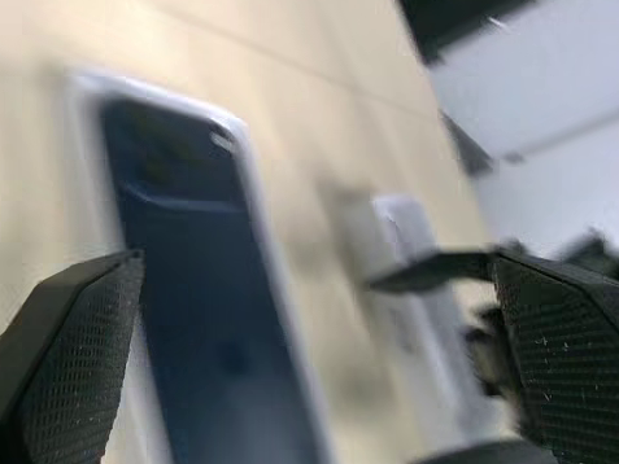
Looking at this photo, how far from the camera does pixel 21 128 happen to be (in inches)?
6.39

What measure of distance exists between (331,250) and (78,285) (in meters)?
0.249

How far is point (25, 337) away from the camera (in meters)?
0.062

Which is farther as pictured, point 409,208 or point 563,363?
point 409,208

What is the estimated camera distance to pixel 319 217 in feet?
1.052

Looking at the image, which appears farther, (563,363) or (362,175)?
(362,175)

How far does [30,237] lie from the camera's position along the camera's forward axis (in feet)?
0.496

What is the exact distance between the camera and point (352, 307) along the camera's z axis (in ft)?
1.022

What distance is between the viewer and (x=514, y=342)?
10.0cm

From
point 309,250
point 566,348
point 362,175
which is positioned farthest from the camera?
point 362,175

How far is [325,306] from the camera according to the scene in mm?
283

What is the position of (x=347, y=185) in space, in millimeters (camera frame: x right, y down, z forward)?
(27, -33, 374)

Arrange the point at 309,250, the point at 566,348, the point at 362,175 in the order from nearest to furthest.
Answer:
the point at 566,348, the point at 309,250, the point at 362,175

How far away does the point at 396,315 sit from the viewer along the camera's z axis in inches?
13.63

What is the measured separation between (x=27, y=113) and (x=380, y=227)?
238 mm

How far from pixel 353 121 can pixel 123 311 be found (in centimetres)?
37.1

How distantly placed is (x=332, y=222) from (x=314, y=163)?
0.042 m

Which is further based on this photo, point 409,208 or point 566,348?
point 409,208

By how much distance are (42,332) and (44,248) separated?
0.103 meters

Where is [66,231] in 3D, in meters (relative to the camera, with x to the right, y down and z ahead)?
(-0.079, 0.000, 0.161)

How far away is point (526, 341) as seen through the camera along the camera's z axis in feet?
0.308

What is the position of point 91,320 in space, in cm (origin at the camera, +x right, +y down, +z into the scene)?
(-3.3, 1.3, 7.4)

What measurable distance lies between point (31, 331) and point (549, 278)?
0.078 m
